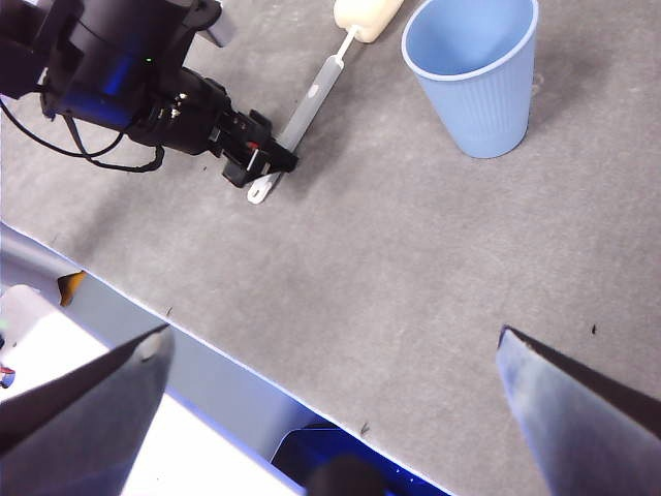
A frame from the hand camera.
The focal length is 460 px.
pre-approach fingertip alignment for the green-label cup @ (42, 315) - Not in frame.
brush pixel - (315, 93)
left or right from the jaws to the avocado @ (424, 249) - No avocado in this image.
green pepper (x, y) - No green pepper visible.
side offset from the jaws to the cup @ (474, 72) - Right: 0.080 metres.
